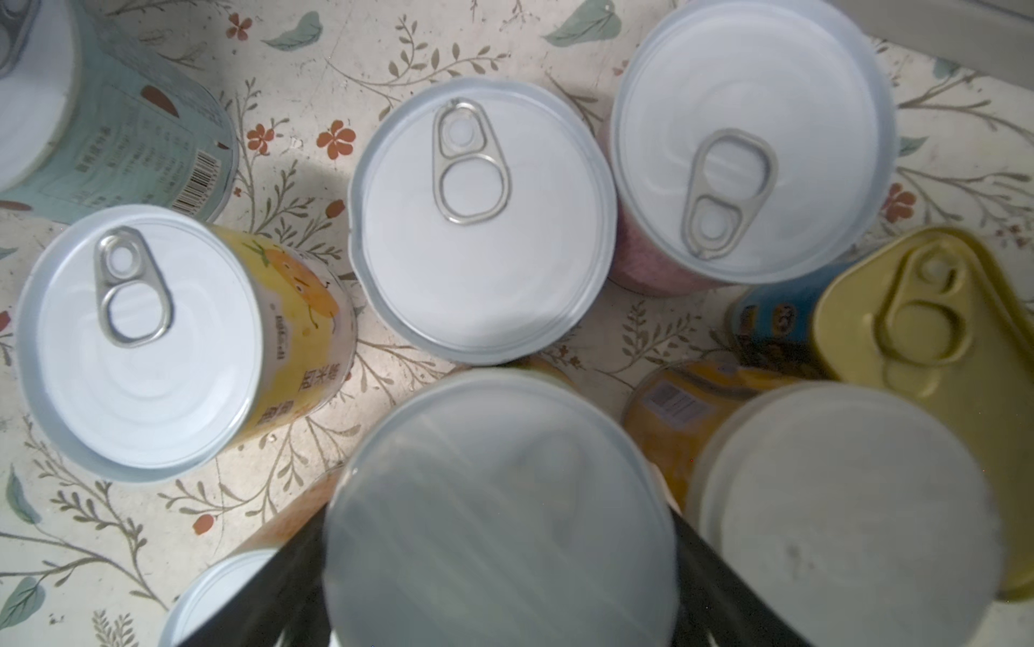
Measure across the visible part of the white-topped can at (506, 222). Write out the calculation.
True size ≈ 7.4 cm
Edges: (350, 222), (615, 222)
Apparent size = 615 − 350 = 265 px
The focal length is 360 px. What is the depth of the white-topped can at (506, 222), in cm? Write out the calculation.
Distance = focal length × true size ÷ apparent size = 360 × 7.4 ÷ 265 = 10.1 cm
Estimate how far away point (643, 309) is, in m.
0.158
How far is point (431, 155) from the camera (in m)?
0.103
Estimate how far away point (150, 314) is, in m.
0.106
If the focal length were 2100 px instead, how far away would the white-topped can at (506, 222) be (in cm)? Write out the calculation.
Distance = focal length × true size ÷ apparent size = 2100 × 7.4 ÷ 265 = 58.6 cm
